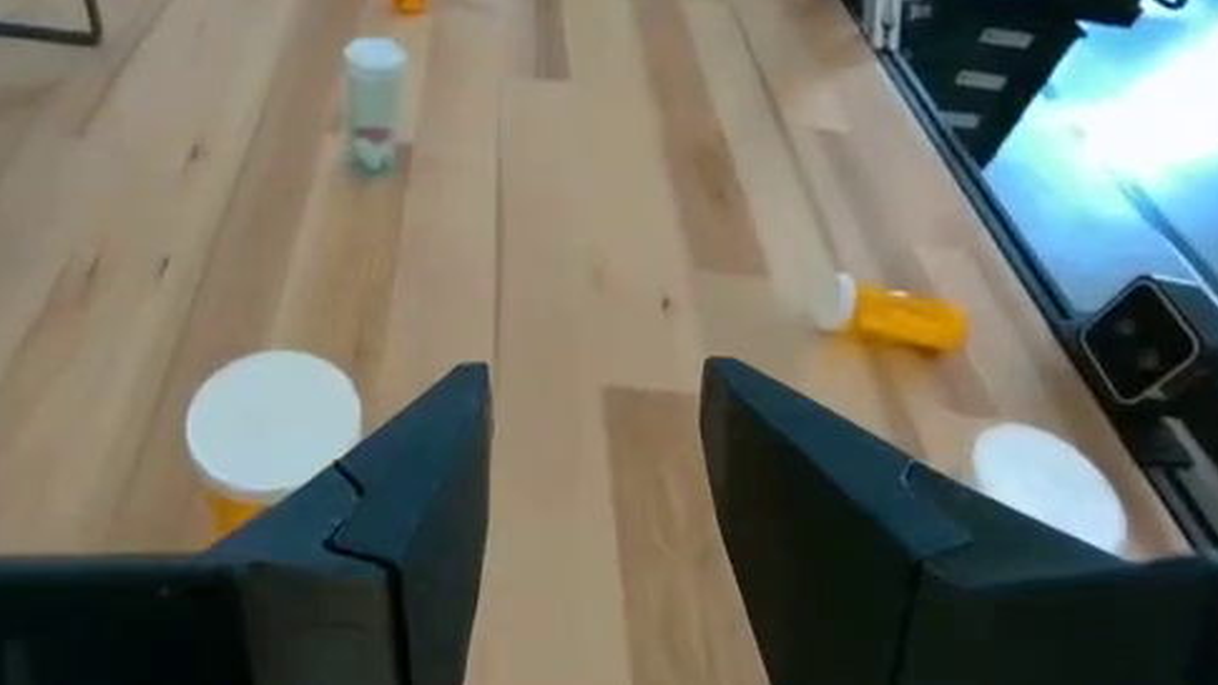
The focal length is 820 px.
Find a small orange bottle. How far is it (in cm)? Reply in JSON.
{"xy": [872, 312], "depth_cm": 36.5}
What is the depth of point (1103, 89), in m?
2.665
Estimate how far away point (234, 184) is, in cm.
38.1
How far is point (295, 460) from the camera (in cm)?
21.1
